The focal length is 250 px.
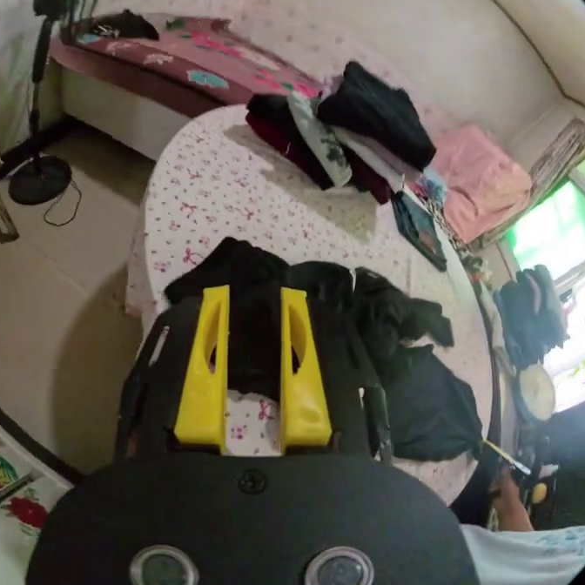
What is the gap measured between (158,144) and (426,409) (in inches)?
64.33

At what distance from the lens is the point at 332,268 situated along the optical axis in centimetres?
43.1

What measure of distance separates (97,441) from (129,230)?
43.66 inches

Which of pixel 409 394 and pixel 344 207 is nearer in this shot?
pixel 409 394

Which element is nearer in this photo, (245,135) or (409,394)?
(409,394)

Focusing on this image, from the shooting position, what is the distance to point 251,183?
49.4 cm

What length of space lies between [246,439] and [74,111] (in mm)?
2064

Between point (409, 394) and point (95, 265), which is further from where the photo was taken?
point (95, 265)

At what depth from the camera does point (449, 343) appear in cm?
65.7

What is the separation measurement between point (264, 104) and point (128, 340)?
1092 millimetres

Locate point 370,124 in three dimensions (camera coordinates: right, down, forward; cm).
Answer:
(19.0, -37.9, 47.4)

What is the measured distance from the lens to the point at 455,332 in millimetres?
768

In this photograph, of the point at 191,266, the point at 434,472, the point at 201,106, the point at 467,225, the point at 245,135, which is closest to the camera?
the point at 191,266

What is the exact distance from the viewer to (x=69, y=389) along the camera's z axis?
71.5cm

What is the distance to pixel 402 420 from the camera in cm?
43.1

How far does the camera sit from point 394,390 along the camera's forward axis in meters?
0.449

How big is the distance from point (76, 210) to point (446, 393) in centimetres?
186.3

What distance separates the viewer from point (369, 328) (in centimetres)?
45.5

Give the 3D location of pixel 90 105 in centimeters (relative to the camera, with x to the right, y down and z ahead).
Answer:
(-118.5, -117.0, 89.5)

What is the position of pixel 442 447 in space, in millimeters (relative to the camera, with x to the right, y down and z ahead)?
(382, 373, 474)

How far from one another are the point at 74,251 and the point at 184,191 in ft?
3.565

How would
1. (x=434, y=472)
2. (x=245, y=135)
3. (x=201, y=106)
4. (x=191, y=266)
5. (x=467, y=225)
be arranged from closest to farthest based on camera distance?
1. (x=191, y=266)
2. (x=434, y=472)
3. (x=245, y=135)
4. (x=201, y=106)
5. (x=467, y=225)

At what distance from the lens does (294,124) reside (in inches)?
20.81
